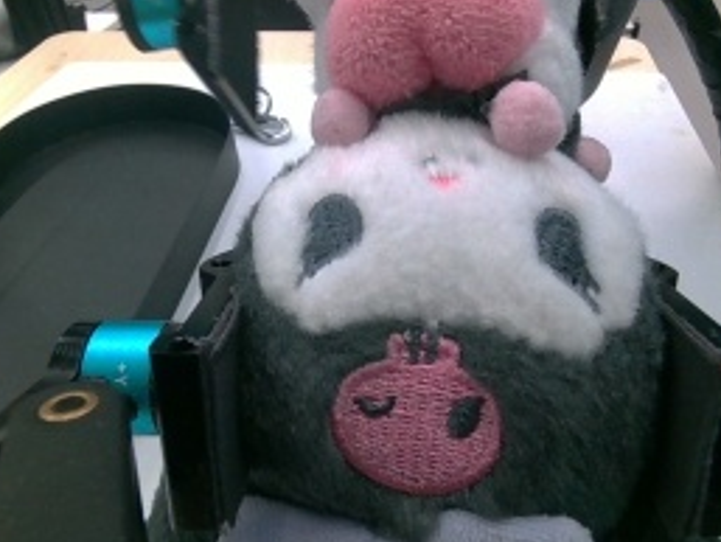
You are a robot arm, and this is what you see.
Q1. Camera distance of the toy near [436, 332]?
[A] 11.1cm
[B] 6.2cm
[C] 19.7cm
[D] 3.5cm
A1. [B] 6.2cm

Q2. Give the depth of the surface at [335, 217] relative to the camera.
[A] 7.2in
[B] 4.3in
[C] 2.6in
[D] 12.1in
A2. [C] 2.6in

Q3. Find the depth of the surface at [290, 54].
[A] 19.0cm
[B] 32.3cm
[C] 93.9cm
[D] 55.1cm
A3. [D] 55.1cm

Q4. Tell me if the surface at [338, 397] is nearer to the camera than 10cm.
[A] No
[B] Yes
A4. [B] Yes

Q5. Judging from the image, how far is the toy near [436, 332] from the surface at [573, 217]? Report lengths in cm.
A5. 2.0cm.

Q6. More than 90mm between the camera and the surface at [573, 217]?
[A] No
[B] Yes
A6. [A] No

